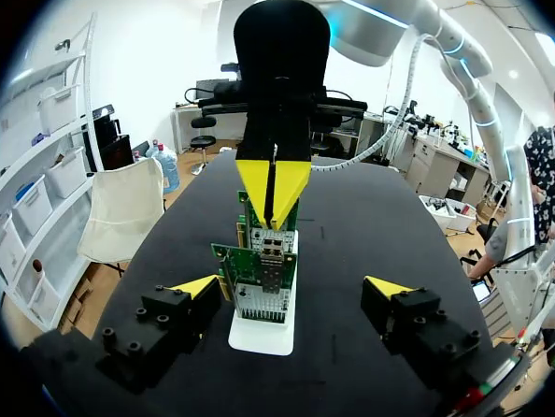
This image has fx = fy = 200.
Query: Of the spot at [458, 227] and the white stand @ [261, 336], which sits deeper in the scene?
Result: The spot at [458, 227]
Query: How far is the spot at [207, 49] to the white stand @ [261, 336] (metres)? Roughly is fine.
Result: Approximately 3.58m
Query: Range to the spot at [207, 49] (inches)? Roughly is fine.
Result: Approximately 89in
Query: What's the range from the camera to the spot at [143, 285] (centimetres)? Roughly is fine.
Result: Approximately 25cm
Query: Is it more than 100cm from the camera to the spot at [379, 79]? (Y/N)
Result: Y
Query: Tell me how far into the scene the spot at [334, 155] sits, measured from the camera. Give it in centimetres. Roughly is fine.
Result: Approximately 263cm
